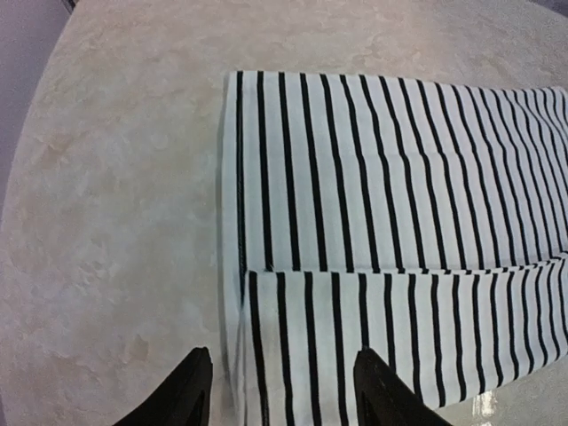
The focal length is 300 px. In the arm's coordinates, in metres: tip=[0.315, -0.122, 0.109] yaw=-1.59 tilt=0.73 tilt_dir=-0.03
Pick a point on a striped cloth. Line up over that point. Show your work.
Striped cloth: at (373, 195)
Where the gripper would land: (281, 332)
Error right in the image: about 0.068 m
Error up in the image: about 0.097 m
Image right, in the arm's axes = (cos(yaw), sin(yaw)) = (cos(-1.59), sin(-1.59)) = (-0.019, -1.000)
Image up, in the arm's axes = (-sin(yaw), cos(yaw)) = (1.000, -0.019)
Move = error right * image right + error up * image up = 0.068 * (-0.019, -1.000) + 0.097 * (1.000, -0.019) = (0.096, -0.070) m
Target = tip + move = (0.315, -0.122) + (0.096, -0.070) = (0.411, -0.192) m
Length of the move = sqrt(0.096^2 + (-0.070)^2) = 0.119 m
Lined up already (within 0.02 m)? 0.119 >= 0.02, so no
